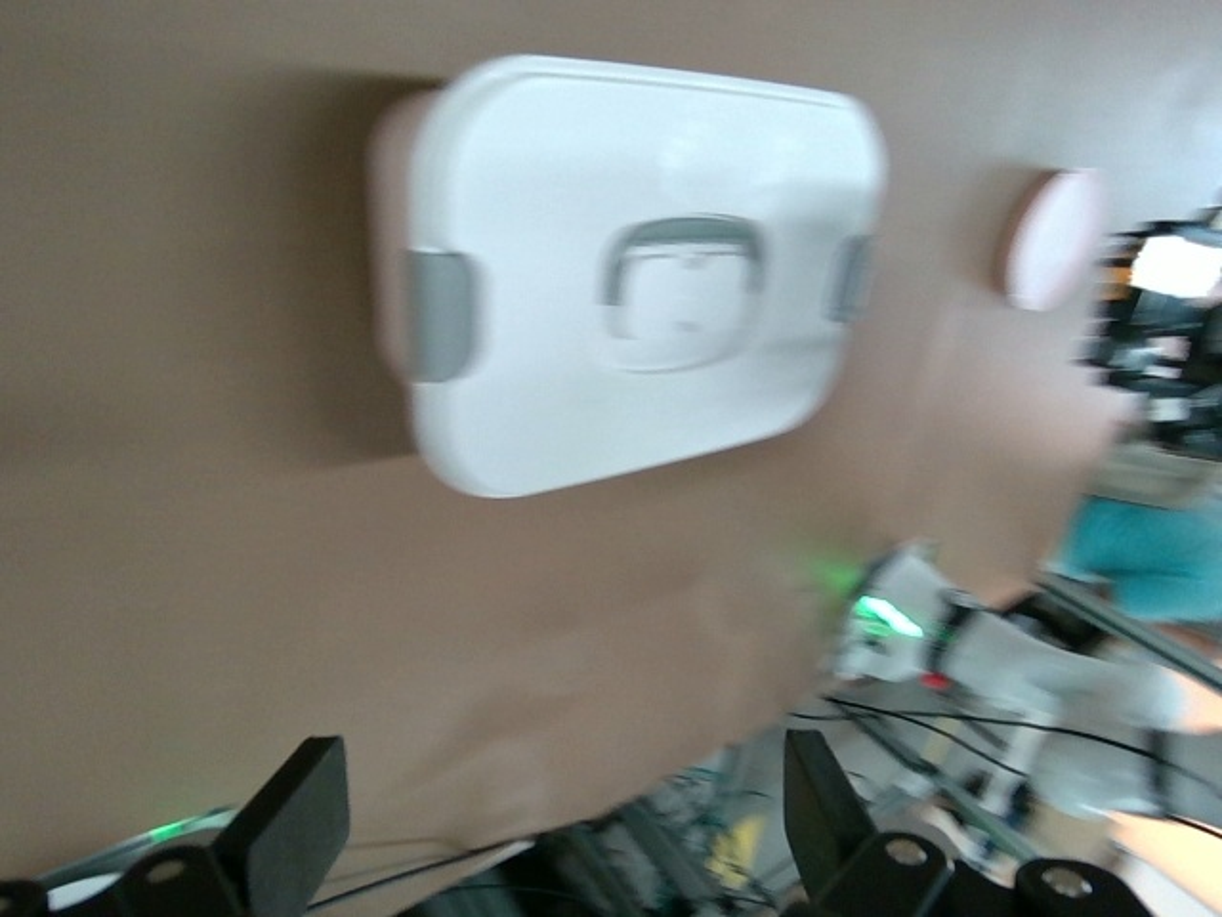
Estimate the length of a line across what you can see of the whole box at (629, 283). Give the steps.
Real size ≈ 23.5 cm
Edges: (629, 65), (629, 472)
Size in the image = 472 - 65 = 407 px
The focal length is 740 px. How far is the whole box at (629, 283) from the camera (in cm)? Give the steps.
Depth = focal length × real size / size in the image = 740 × 23.5 / 407 = 42.7 cm
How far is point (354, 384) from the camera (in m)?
0.516
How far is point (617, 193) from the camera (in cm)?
39.4
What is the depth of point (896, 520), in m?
1.093
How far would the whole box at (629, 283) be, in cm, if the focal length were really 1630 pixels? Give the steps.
Depth = focal length × real size / size in the image = 1630 × 23.5 / 407 = 94.1 cm
